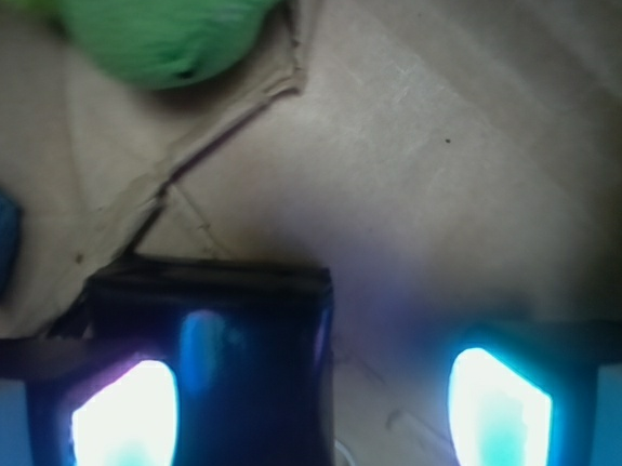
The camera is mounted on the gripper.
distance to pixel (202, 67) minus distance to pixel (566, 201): -0.9 inches
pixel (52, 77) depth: 2.9 inches
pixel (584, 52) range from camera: 2.8 inches
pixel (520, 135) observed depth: 3.1 inches
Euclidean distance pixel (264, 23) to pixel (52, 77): 2.0 inches
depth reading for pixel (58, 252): 3.1 inches
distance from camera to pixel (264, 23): 2.9 inches
